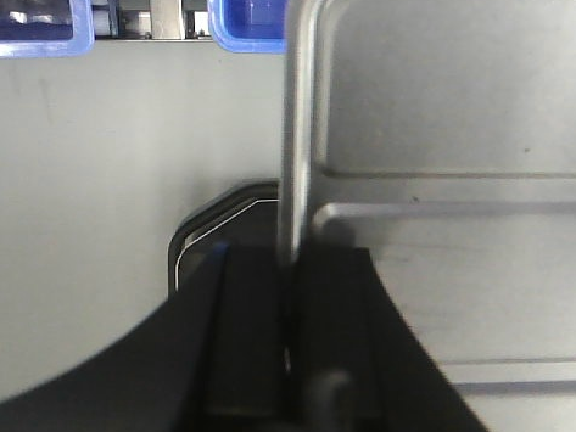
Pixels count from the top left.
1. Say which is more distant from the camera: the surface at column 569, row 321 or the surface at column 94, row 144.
the surface at column 94, row 144
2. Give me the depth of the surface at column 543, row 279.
15 cm
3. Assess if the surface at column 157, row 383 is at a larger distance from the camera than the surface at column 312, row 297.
no
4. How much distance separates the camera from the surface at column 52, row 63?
95 cm
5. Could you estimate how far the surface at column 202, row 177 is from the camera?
100 cm
